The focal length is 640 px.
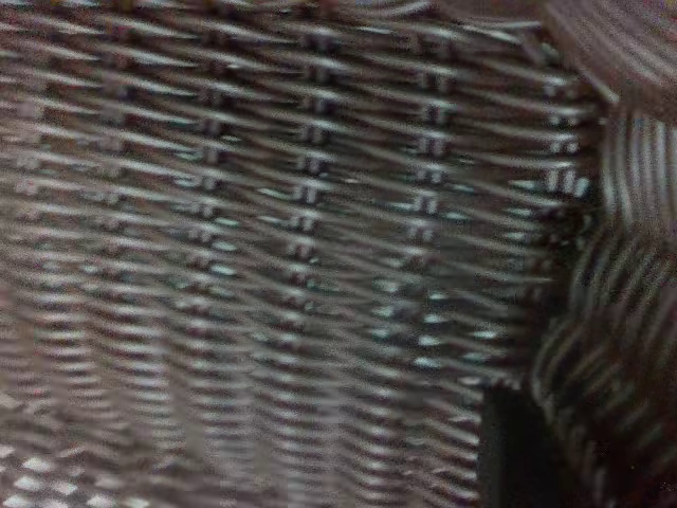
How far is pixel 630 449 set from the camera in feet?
0.346

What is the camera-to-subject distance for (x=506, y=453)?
0.104 m

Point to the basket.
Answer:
(297, 211)

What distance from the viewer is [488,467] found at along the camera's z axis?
12.3 cm
